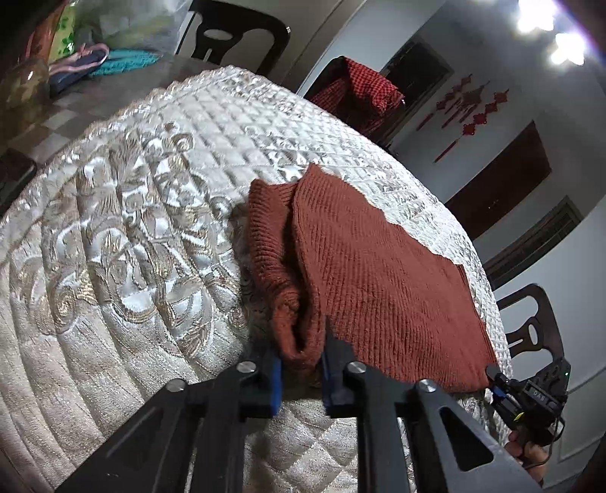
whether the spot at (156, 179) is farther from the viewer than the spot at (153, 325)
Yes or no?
Yes.
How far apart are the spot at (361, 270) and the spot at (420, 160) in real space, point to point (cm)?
Measured point to point, the spot at (361, 270) and the spot at (420, 160) are 307.1 cm apart.
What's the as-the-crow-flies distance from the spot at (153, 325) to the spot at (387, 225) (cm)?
As the crow flies, the spot at (153, 325) to the spot at (387, 225) is 24.2 cm.
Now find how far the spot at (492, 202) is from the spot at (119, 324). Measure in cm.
The distance from the spot at (119, 324) to the spot at (492, 202) is 331.4 cm.
